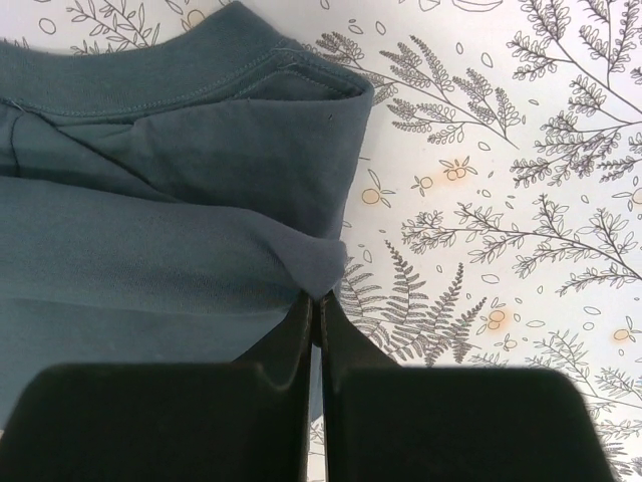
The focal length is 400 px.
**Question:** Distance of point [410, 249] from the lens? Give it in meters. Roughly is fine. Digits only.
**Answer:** 0.21

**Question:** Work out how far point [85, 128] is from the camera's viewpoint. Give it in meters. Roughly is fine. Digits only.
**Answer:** 0.17

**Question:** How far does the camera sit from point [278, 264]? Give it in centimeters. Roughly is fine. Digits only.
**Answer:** 16

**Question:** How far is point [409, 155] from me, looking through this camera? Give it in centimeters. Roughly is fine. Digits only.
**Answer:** 19

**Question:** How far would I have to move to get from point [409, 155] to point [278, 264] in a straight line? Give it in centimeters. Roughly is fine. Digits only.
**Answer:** 8

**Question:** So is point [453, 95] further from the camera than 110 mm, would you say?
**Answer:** Yes.

